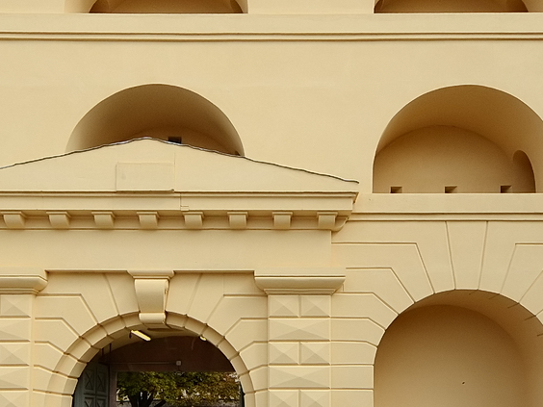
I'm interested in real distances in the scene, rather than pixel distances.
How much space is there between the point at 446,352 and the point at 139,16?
26.5 ft

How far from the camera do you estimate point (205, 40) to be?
1586 cm

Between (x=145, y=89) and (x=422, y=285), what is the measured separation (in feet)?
18.9

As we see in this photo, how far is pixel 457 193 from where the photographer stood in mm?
15736

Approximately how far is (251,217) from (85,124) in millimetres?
3555

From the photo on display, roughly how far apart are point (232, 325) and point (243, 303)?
0.39m

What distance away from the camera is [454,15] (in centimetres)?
1587

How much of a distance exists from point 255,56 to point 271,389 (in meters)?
5.61

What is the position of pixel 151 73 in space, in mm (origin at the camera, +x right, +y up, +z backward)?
(-2075, 2249, -15778)

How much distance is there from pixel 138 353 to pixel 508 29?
934 centimetres

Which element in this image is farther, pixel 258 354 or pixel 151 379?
pixel 151 379

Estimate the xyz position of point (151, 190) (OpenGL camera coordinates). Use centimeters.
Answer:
(-188, 20, -1441)

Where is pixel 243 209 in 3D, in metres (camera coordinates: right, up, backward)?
(-0.45, -0.09, -14.51)

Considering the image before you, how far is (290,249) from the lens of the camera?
1478cm

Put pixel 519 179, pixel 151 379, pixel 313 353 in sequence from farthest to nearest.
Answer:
pixel 151 379, pixel 519 179, pixel 313 353

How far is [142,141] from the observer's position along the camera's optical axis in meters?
14.6

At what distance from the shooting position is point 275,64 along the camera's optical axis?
51.9 ft

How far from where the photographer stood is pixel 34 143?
1558 cm

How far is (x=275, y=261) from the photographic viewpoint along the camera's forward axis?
14749mm

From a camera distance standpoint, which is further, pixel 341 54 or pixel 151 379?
pixel 151 379

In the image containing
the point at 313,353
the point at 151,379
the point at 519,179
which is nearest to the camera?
the point at 313,353

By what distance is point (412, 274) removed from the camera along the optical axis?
15.1m
